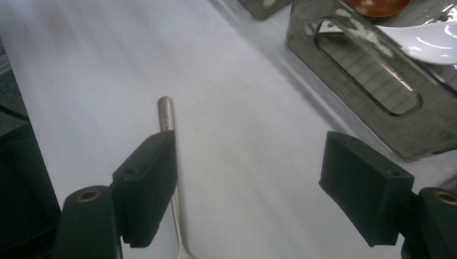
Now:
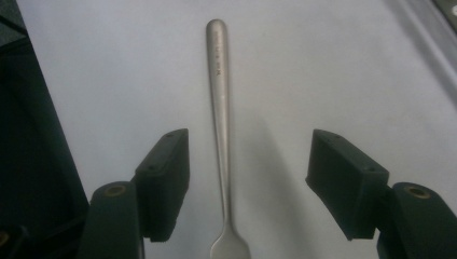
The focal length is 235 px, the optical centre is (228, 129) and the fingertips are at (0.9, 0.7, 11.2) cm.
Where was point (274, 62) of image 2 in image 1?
[207, 119]
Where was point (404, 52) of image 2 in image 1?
[297, 101]
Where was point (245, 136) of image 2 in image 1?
[191, 176]
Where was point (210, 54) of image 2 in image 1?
[161, 120]
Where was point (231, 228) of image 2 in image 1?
[185, 249]
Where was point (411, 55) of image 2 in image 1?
[302, 102]
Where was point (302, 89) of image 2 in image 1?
[230, 135]
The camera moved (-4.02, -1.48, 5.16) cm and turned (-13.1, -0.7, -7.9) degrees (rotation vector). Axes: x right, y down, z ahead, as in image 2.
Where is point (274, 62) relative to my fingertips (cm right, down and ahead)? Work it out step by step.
In image 1: (207, 119)
Lens distortion: small
Without the rotation = (207, 119) rotated by (13.1, 0.7, 7.9) degrees = (215, 61)
Shift in x = 215 - 274 = -59 px
Pixels from centre = 215 - 228 = -13 px
Depth = (focal length × move right - pixels from centre × move ahead) / shift = (235 × (-4.02) - (-13) × 5.16) / (-59) = (-944.7 - (-67.08)) / (-59) = -877.62 / (-59) = 14.9 cm
Right of the camera = (x - centre x) × depth / focal length = (274 - 228) × 14.9 / 235 = 2.9 cm
Down from the camera = (y - centre y) × depth / focal length = (62 - 129) × 14.9 / 235 = -4.2 cm
Offset = (right, down, depth) - fingertips = (2.9, -4.2, 14.9) - (0.9, 0.7, 11.2) = (2.0, -4.9, 3.7) cm
Is that point where the fingertips would close? no
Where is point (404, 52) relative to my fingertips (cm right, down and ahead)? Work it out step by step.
In image 1: (297, 101)
Lens distortion: small
Without the rotation = (297, 101) rotated by (13.1, 0.7, 7.9) degrees = (311, 55)
Shift in x = 311 - 404 = -93 px
Pixels from centre = 311 - 228 = 83 px
Depth = (focal length × move right - pixels from centre × move ahead) / shift = (235 × (-4.02) - 83 × 5.16) / (-93) = (-944.7 - 428.28) / (-93) = -1372.98 / (-93) = 14.8 cm
Right of the camera ≈ 11.3 cm
Down from the camera ≈ -4.9 cm
Offset = (right, down, depth) - fingertips = (11.3, -4.9, 14.8) - (0.9, 0.7, 11.2) = (10.4, -5.6, 3.6) cm
Is that point where the fingertips would close? no
